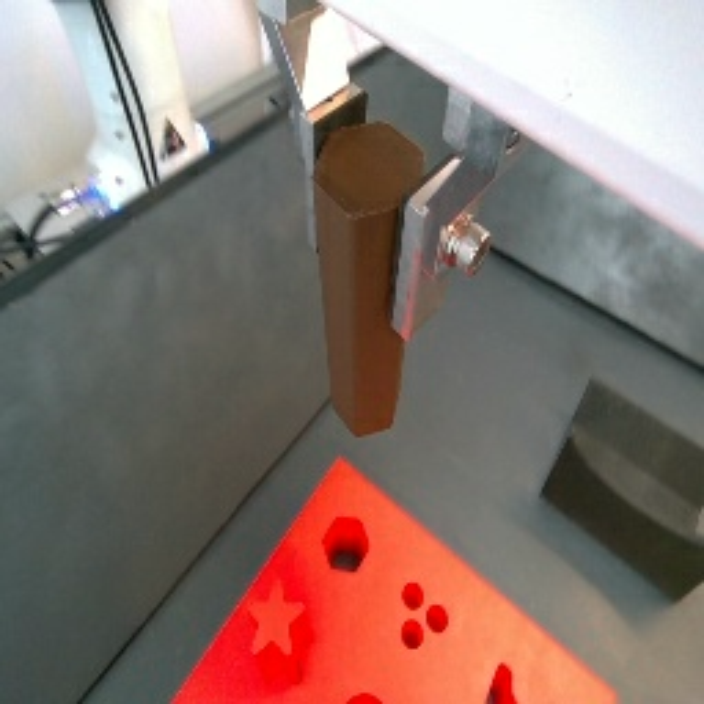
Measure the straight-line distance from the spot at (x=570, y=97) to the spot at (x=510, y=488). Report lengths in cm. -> Just about 38.6 cm.
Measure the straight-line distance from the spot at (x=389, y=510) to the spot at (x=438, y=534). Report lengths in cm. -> Just about 7.0 cm.
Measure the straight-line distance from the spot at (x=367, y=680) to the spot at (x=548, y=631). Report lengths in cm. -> Just about 16.3 cm.
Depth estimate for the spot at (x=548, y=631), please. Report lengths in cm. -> Roughly 34.6 cm.
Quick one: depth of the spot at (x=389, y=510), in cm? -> About 34.7 cm.
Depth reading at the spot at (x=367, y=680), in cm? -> The camera is 28.4 cm from the spot at (x=367, y=680).
